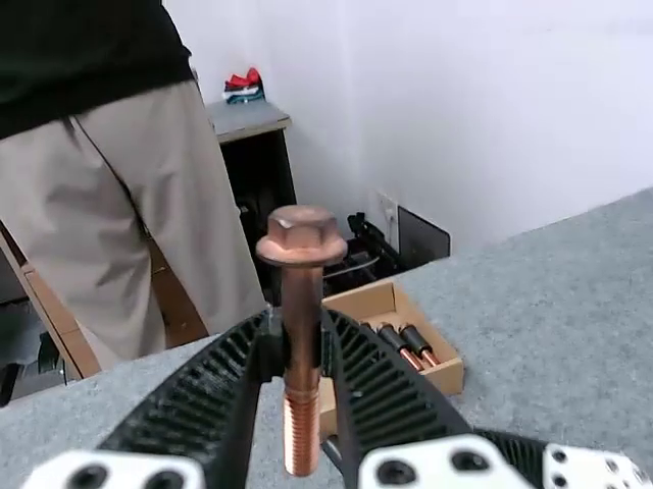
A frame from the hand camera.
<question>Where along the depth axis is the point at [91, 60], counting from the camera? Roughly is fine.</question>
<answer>68 cm</answer>
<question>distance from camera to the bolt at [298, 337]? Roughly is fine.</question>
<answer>12 cm</answer>
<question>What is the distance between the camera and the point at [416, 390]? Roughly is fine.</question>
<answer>10 cm</answer>
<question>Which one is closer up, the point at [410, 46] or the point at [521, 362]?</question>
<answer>the point at [521, 362]</answer>
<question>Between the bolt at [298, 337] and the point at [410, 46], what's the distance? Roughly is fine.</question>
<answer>131 cm</answer>
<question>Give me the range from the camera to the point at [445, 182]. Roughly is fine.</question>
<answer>134 cm</answer>
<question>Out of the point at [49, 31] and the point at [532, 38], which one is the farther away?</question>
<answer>the point at [532, 38]</answer>
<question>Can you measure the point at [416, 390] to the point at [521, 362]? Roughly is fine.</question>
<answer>42 cm</answer>
